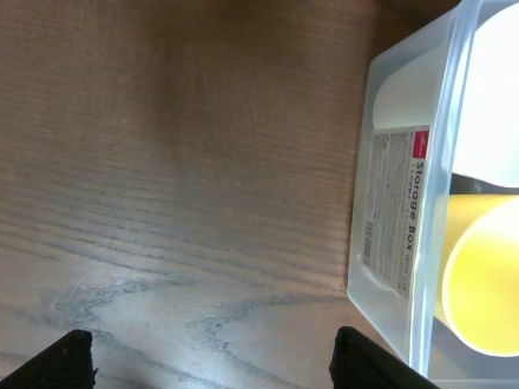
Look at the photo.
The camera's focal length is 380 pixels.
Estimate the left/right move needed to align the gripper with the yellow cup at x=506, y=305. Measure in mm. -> Right 158 mm.
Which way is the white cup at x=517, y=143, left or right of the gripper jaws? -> Right.
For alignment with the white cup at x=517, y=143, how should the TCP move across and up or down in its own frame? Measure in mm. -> Right 143 mm and up 25 mm.
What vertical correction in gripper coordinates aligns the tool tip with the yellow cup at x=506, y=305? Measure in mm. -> Down 58 mm.
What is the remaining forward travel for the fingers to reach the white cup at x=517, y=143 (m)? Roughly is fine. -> ~0.10 m.
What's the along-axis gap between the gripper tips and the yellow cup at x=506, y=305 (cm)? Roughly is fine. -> ~9 cm.
